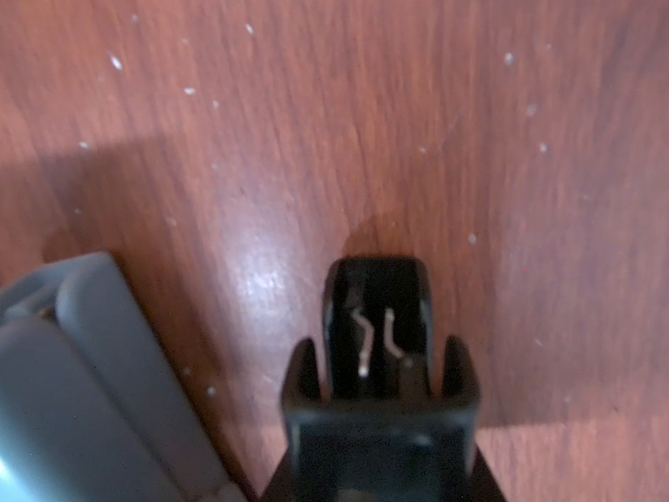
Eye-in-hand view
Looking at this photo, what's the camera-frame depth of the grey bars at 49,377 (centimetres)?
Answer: 6.9 centimetres.
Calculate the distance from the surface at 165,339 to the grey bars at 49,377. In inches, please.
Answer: 1.1 inches.
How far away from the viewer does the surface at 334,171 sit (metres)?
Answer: 0.073 metres.
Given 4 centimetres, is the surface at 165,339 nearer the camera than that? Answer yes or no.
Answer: No.
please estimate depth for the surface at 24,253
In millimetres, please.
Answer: 90 millimetres.
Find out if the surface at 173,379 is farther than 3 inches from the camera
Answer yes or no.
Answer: Yes.
